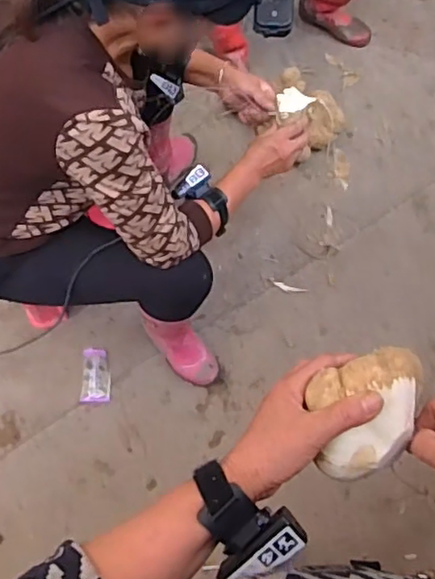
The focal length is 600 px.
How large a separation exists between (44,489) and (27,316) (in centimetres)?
39.9

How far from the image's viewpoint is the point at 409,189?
5.151 ft

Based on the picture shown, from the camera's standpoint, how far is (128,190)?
2.830 feet

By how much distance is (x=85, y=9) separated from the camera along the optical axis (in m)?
0.757

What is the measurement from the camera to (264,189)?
152.7 cm

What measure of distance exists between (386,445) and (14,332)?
1.167 meters

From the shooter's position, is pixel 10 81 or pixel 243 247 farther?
pixel 243 247

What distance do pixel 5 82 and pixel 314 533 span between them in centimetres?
103.7

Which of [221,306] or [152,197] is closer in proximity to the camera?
[152,197]

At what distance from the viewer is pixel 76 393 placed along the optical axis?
1.382m

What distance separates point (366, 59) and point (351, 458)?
1.521 metres

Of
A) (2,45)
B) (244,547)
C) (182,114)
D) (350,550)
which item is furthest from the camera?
(182,114)

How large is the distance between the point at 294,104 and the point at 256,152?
117 millimetres

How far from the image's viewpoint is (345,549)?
1.258 m

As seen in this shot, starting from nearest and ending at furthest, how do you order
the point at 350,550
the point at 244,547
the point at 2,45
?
the point at 244,547, the point at 2,45, the point at 350,550

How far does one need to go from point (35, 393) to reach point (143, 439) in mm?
271

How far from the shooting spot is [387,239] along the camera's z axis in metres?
1.523

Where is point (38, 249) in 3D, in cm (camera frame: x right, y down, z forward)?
(-31.3, -7.0, 107.2)

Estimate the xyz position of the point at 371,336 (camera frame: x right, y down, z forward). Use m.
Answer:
(0.370, 0.113, 1.433)

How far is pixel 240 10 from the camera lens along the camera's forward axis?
2.624 ft

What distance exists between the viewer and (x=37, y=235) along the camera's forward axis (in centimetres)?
104.5

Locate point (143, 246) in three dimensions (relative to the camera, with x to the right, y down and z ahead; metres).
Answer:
(-0.114, -0.066, 0.936)

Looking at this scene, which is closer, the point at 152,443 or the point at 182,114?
the point at 152,443
